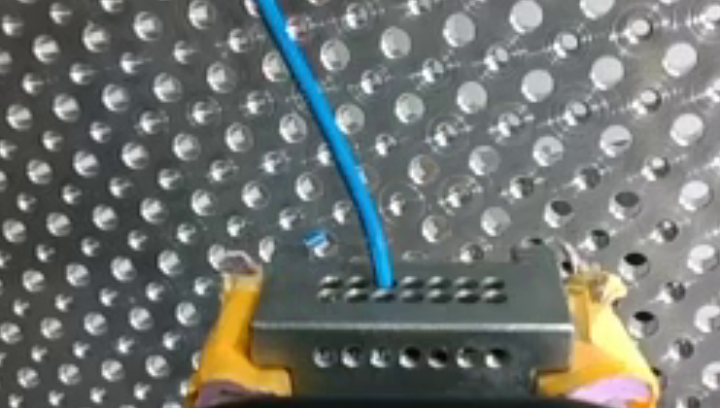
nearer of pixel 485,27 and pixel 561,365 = pixel 561,365
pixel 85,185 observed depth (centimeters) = 32.2
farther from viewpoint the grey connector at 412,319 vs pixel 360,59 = pixel 360,59
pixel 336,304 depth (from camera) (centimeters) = 12.0
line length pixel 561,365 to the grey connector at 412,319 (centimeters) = 2.1
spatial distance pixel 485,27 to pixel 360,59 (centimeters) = 4.0
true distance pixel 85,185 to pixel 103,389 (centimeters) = 8.6
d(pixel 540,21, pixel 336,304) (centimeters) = 15.9
